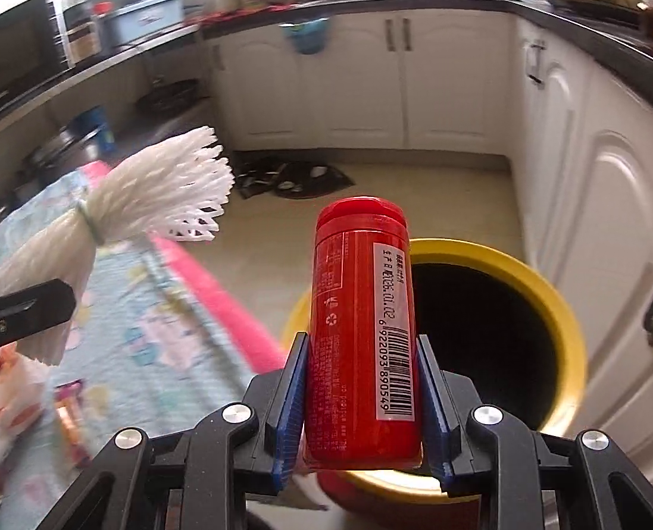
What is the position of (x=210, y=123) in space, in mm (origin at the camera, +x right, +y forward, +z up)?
(-554, 1560, 653)

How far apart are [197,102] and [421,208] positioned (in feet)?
3.441

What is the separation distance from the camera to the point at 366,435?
85 mm

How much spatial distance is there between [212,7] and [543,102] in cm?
158.0

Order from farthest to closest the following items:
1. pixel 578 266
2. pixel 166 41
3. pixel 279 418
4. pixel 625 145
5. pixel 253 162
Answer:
1. pixel 253 162
2. pixel 166 41
3. pixel 578 266
4. pixel 625 145
5. pixel 279 418

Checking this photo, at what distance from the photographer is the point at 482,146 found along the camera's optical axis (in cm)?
129.7

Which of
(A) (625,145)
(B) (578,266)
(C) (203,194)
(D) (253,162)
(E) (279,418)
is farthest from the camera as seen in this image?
(D) (253,162)

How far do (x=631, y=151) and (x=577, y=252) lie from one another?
0.227 m

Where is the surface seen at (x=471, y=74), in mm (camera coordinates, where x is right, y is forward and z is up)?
(508, 1111, 690)

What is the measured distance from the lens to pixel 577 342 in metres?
0.258

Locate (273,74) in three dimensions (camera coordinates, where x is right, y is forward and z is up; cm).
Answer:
(-23.4, 135.4, 78.4)

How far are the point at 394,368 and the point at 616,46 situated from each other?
14.66 inches

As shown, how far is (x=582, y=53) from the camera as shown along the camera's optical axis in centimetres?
37.8

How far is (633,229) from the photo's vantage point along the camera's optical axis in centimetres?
27.4

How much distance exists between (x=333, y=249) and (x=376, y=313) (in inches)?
1.05

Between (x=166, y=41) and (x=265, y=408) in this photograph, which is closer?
(x=265, y=408)

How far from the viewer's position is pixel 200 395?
239 millimetres

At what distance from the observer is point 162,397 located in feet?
0.795

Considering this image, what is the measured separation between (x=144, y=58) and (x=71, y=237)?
1798mm

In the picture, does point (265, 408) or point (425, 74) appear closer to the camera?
point (265, 408)

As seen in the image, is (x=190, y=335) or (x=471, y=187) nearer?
(x=190, y=335)

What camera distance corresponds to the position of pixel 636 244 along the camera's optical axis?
267mm

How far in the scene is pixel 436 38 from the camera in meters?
1.064
